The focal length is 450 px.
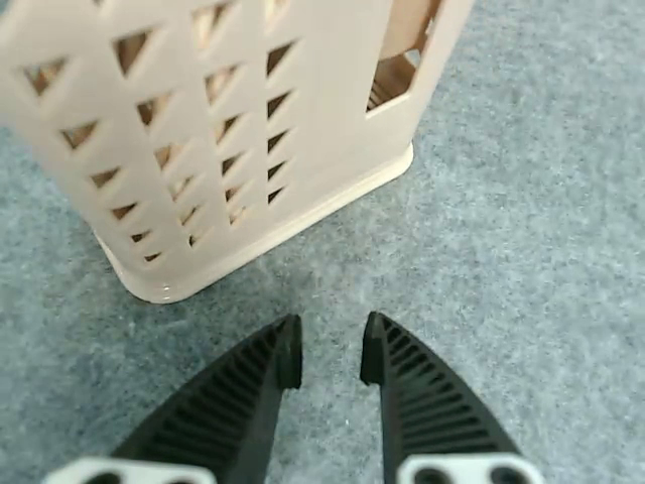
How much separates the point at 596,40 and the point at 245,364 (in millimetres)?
290

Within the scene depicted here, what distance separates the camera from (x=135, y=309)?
17.0 centimetres

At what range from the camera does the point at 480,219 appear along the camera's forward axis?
8.10 inches

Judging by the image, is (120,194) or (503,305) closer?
(120,194)

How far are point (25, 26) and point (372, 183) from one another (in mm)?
152

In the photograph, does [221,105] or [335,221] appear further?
[335,221]

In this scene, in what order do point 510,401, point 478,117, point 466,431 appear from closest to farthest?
point 466,431
point 510,401
point 478,117

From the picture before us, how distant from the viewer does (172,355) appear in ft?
0.535

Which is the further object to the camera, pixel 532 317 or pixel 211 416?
pixel 532 317

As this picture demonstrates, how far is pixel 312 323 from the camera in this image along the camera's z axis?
174mm

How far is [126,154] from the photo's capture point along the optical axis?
0.099 meters

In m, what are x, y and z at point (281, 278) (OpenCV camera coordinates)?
(-0.021, 0.014, 0.181)

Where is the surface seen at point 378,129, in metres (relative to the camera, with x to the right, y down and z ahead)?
(0.017, -0.042, 0.170)

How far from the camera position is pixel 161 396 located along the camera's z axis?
157mm

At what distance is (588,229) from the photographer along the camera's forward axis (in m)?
0.210

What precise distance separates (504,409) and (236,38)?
15.2 cm

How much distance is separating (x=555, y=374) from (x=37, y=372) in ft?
0.620

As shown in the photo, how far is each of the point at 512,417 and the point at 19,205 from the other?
20.8 centimetres

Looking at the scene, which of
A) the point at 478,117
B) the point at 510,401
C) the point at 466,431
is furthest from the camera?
the point at 478,117

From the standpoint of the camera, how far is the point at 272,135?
0.423 ft

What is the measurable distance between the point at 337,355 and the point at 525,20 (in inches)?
9.34

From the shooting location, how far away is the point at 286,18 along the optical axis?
95 millimetres

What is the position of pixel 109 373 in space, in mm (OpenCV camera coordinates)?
(-78, 45, 158)
